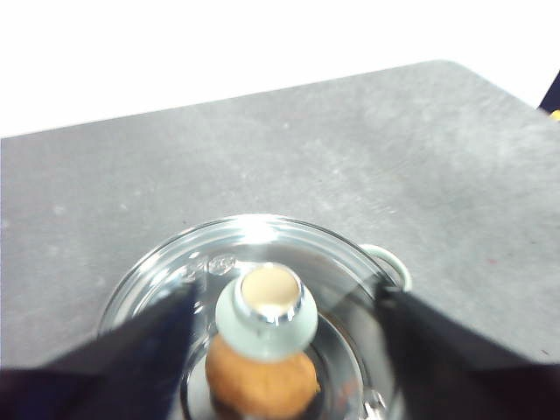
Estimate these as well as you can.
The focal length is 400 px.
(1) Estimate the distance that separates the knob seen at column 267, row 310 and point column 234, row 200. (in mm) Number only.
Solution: 353
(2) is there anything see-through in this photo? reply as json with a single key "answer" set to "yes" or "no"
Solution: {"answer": "yes"}
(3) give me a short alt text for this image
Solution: glass lid with pale green knob on grey surface
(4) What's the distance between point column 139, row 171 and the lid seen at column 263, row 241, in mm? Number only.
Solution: 327
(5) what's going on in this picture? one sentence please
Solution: a round glass lid with a shiny rim and a pale green knob is on a grey surface, with dark blurry gripper fingers on either side at the bottom.
